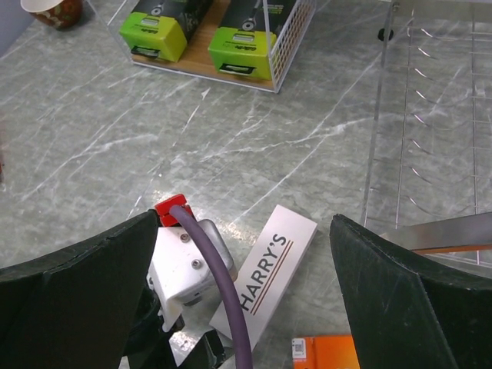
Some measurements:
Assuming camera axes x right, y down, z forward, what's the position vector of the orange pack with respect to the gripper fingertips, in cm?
(8.1, 16.4, 17.5)
